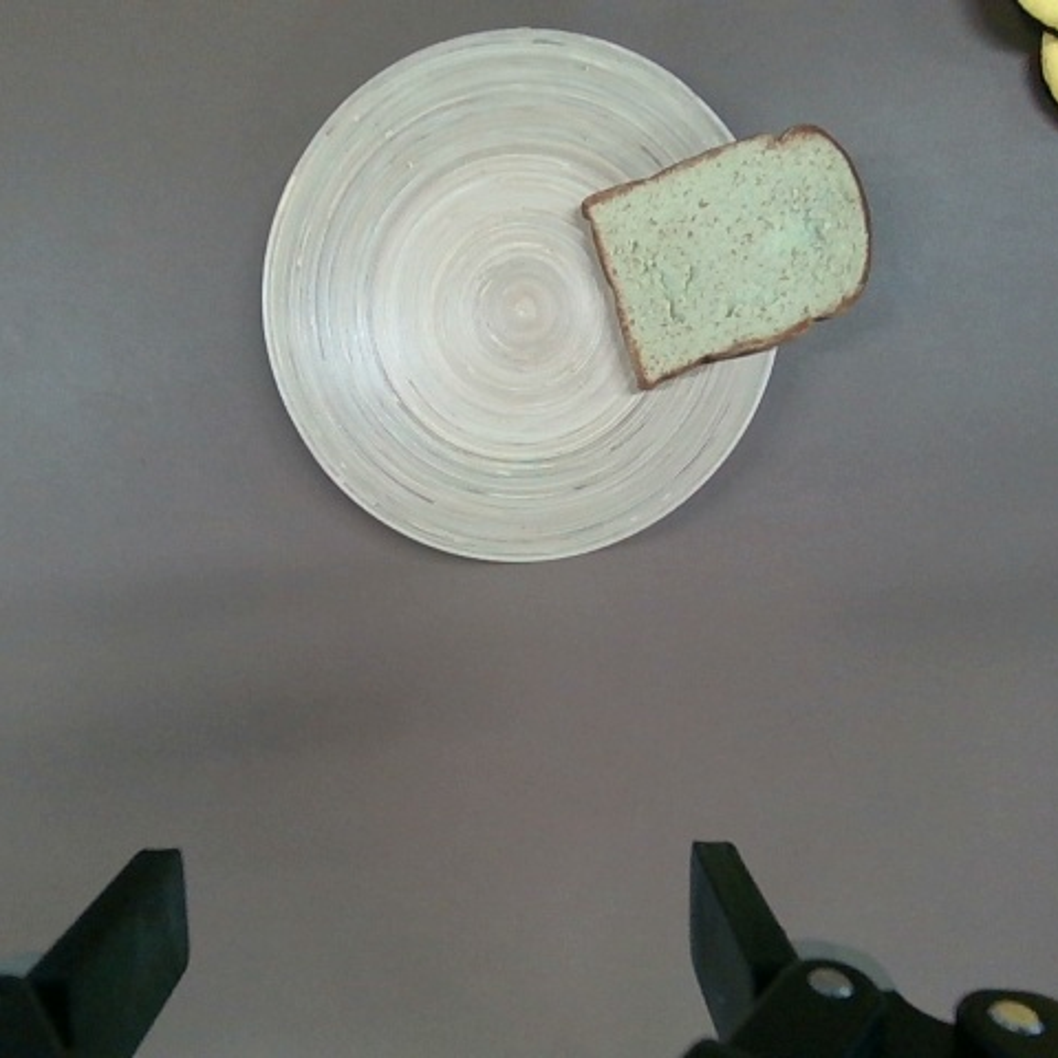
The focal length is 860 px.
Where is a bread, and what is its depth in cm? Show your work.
Position in the image: (737, 247)
Endpoints: (613, 291), (866, 206)
Size in the image = sqrt((866 - 613)**2 + (291 - 206)**2) = 267 px
Real size ~ 14.2 cm
Depth = focal length * real size / size in the image = 860 * 14.2 / 267 = 45.7 cm
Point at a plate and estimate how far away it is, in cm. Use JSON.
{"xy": [448, 351], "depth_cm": 52.9}
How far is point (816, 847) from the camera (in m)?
0.58
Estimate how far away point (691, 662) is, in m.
0.57
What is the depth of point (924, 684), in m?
0.56
